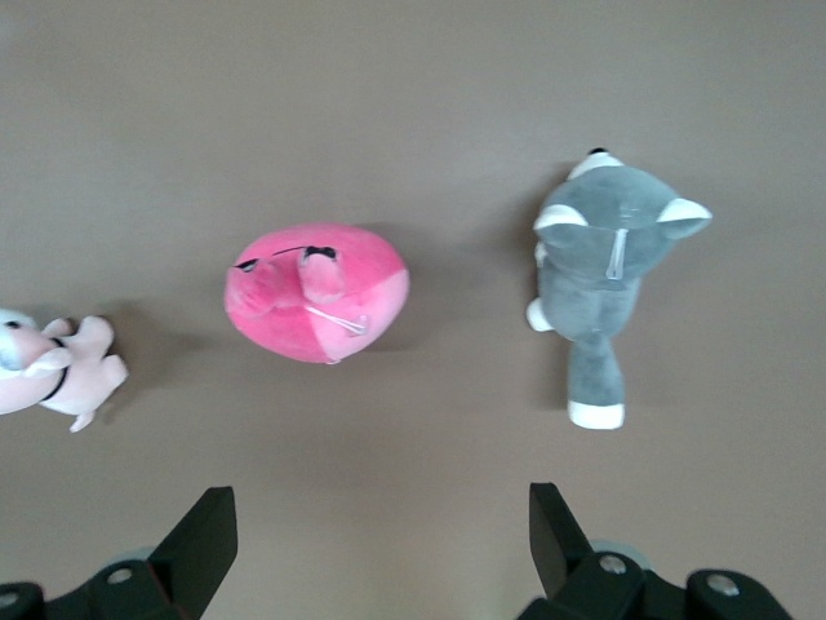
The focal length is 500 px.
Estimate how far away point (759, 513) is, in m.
0.618
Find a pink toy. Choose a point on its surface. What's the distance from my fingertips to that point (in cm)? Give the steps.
Where the fingertips would meet: at (383, 494), depth ≈ 16.4 cm
Pink toy: at (316, 291), depth ≈ 42.0 cm
Forward = object depth − fingertip depth = 42.0 − 16.4 = 25.6 cm
Right of the fingertips ≈ -7.2 cm
Down from the fingertips ≈ -7.7 cm
Total distance = √(forward² + right² + down²) = √(25.6² + (-7.2)² + (-7.7)²) = 27.7 cm
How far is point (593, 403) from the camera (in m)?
0.497
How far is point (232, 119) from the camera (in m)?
0.579
